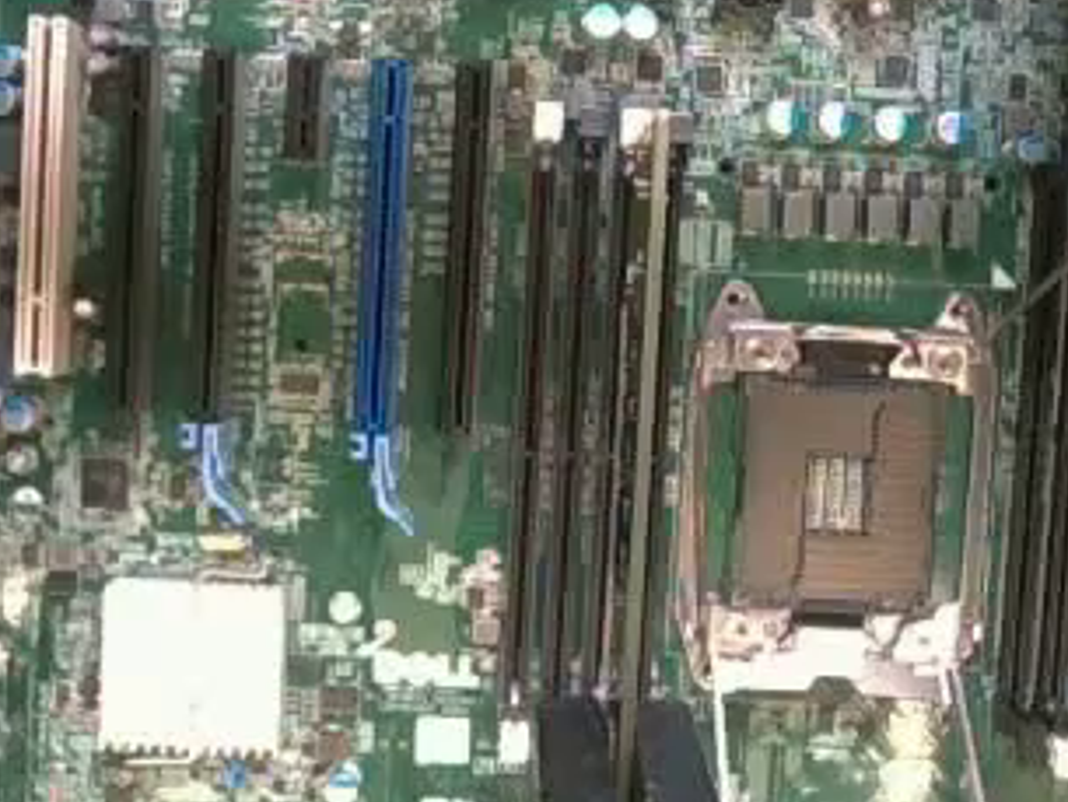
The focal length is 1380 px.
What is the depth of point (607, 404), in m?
0.339
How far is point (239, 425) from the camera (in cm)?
34.0
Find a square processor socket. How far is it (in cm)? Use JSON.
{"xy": [842, 460], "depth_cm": 34.2}
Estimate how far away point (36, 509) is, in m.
0.341
